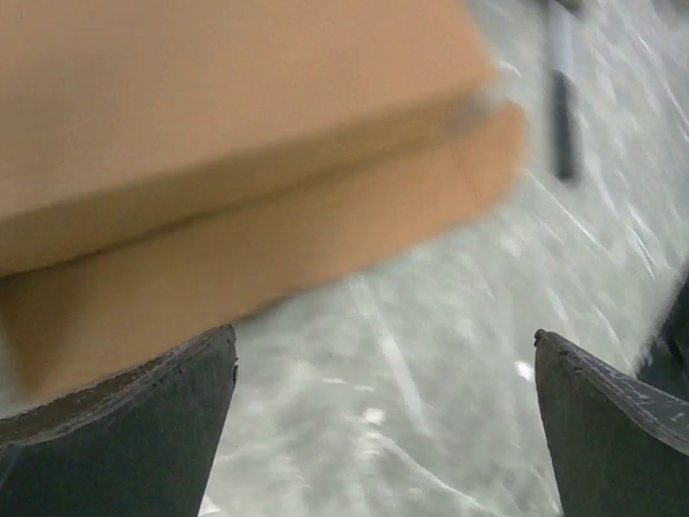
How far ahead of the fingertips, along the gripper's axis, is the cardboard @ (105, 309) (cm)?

6.0 cm

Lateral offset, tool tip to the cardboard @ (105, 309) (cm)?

13.0 cm to the left

